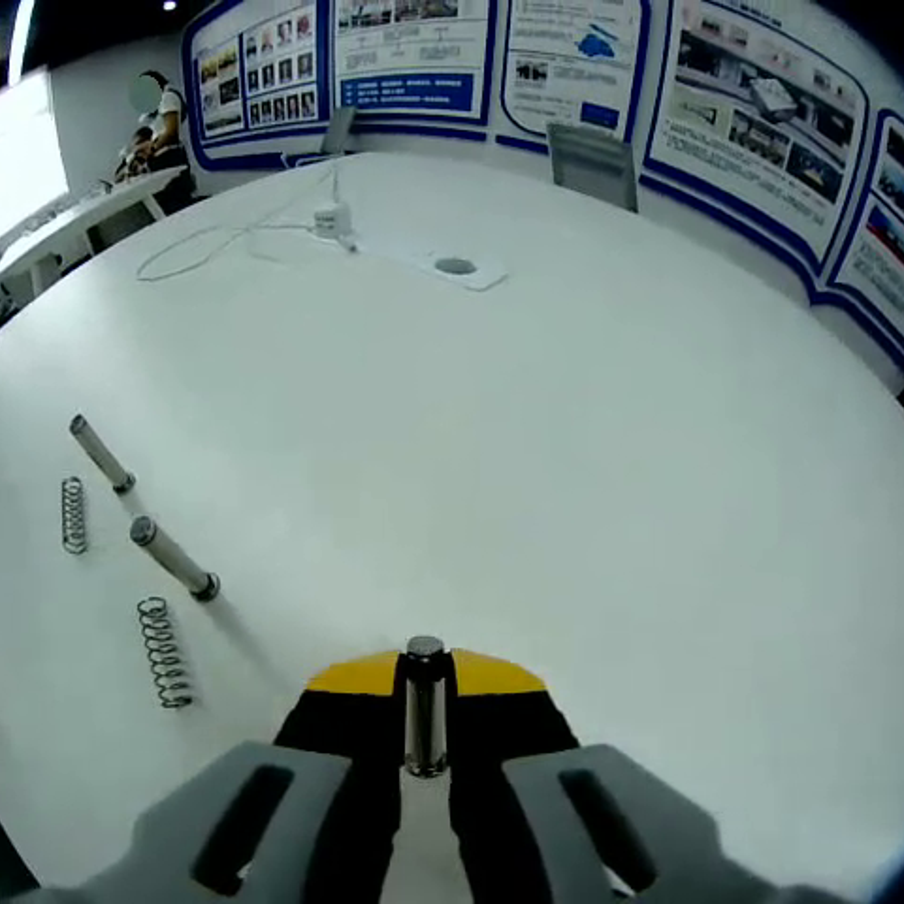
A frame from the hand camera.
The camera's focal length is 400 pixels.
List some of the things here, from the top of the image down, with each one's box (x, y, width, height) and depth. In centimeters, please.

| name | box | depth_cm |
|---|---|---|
| gray chair | [546, 122, 92, 91] | 93.7 |
| white power adapter | [315, 202, 37, 43] | 37.7 |
| metal coil spring | [136, 597, 56, 111] | 13.4 |

